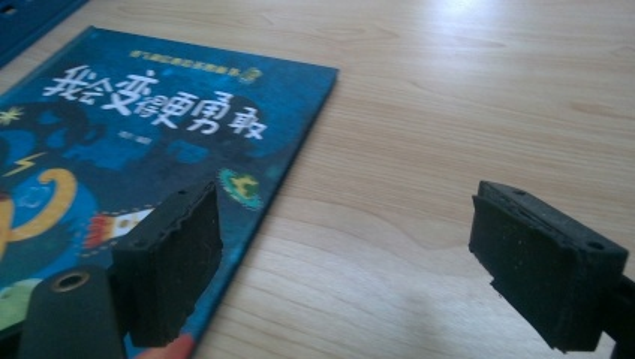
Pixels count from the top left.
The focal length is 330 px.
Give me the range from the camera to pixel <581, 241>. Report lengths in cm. Its depth is about 6.0 cm.
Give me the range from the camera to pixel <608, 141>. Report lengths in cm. Its depth is about 17.4 cm.
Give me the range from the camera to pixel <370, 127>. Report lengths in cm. Its depth is about 19.2 cm.
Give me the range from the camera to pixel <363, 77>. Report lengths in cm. Its depth is about 21.8 cm.
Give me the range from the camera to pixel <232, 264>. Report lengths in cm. Its depth is about 14.2 cm.
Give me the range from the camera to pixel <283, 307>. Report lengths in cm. Its depth is about 13.9 cm.
